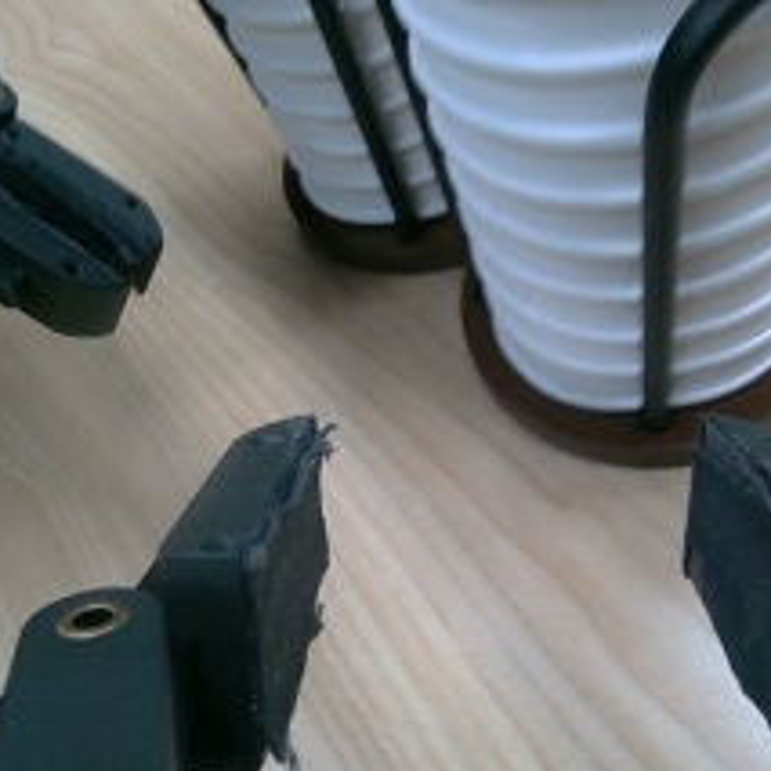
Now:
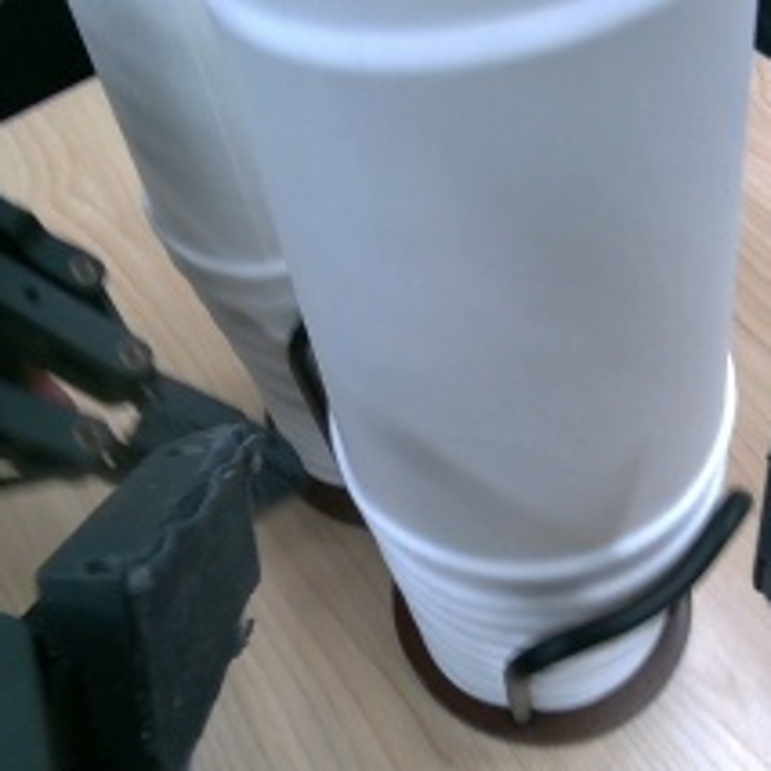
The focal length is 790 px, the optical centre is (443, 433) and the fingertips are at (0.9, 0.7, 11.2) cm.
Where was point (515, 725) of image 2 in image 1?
[648, 430]
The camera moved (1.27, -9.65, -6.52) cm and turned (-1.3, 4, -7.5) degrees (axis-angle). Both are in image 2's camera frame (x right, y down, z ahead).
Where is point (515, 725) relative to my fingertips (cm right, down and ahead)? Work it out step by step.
Match in image 1: (648, 430)
Lens distortion: small
Corrected for the turn = (648, 430) rotated by (1.3, -4, 7.5) degrees = (590, 435)
Parallax in y = 435 - 725 = -290 px
Pixels from centre = 435 - 433 = 2 px
Depth = (focal length * move down - pixels from centre * move ahead) / parallax = (790 * (-9.65) - 2 * (-6.52)) / (-290) = (-7623.5 - (-13.04)) / (-290) = -7610.46 / (-290) = 26.2 cm
Right of the camera = (x - centre x) * depth / focal length = (515 - 443) * 26.2 / 790 = 2.4 cm
Down from the camera = (y - centre y) * depth / focal length = (725 - 433) * 26.2 / 790 = 9.7 cm
Offset = (right, down, depth) - fingertips = (2.4, 9.7, 26.2) - (0.9, 0.7, 11.2) = (1.5, 9.0, 15.0) cm
Between the fingers? no
